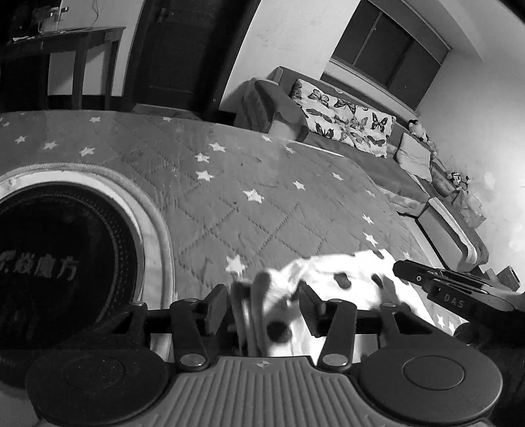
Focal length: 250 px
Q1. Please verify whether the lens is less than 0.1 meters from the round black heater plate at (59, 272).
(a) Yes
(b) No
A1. b

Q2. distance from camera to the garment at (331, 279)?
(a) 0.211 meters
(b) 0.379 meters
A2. a

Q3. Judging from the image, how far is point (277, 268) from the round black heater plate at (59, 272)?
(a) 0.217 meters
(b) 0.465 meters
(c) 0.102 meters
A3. a

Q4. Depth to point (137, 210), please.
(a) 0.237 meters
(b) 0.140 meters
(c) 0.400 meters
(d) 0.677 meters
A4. a

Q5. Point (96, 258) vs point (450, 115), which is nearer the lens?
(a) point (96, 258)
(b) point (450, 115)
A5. a

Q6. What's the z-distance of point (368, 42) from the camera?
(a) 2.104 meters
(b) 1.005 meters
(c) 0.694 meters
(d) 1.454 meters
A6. a

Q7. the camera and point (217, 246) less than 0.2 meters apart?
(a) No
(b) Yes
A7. a

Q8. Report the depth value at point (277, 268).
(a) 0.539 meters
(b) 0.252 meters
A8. b

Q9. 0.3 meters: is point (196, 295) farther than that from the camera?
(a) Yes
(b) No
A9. b

